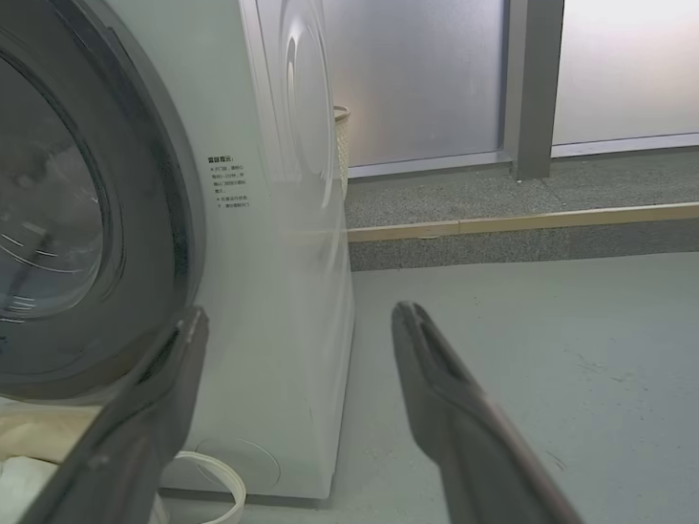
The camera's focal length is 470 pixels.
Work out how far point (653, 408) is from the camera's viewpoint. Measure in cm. About 72.6 cm.
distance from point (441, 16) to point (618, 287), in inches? It comes to 29.8 in.
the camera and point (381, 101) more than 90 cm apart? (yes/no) yes
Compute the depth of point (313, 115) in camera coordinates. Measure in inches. It's 22.9 in away.
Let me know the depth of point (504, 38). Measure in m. Somewhere near 1.206 m.
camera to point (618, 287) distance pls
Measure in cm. Somewhere near 101.2 cm.
